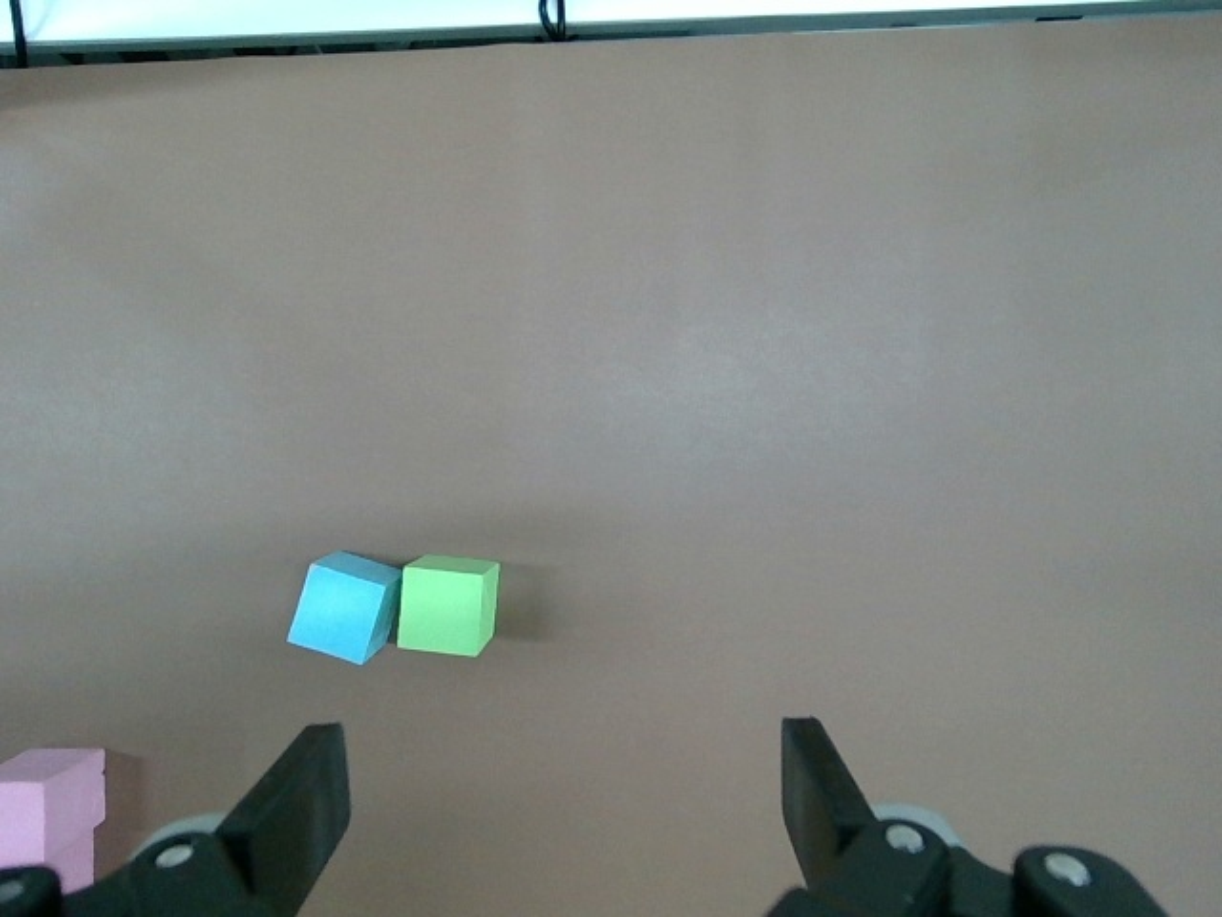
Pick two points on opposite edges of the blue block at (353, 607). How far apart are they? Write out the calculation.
Actual span ≈ 6.8 cm
Edges: (303, 592), (392, 620)
Apparent span = √((392 - 303)² + (620 - 592)²) = 93 px
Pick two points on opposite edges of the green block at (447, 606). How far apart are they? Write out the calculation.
Actual span ≈ 6.8 cm
Edges: (443, 652), (452, 558)
Apparent span = √((452 - 443)² + (652 - 558)²) = 94 px
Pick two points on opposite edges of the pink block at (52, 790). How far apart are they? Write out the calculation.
Actual span ≈ 8.0 cm
Edges: (52, 749), (52, 853)
Apparent span = 853 - 749 = 104 px
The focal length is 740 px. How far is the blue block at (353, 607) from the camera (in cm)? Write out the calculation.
Distance from the camera = focal length · actual span / apparent span = 740 · 6.8 / 93 = 54.1 cm
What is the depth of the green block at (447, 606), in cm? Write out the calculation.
Distance from the camera = focal length · actual span / apparent span = 740 · 6.8 / 94 = 53.5 cm
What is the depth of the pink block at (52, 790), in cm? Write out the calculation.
Distance from the camera = focal length · actual span / apparent span = 740 · 8.0 / 104 = 56.9 cm
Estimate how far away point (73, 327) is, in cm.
59.4
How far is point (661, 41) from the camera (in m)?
0.59
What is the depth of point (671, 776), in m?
0.60
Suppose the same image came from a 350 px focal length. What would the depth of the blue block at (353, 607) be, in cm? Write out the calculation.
Distance from the camera = focal length · actual span / apparent span = 350 · 6.8 / 93 = 25.6 cm
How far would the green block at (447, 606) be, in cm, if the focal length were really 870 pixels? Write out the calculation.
Distance from the camera = focal length · actual span / apparent span = 870 · 6.8 / 94 = 62.9 cm
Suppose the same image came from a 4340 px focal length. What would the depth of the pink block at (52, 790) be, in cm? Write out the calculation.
Distance from the camera = focal length · actual span / apparent span = 4340 · 8.0 / 104 = 333.8 cm
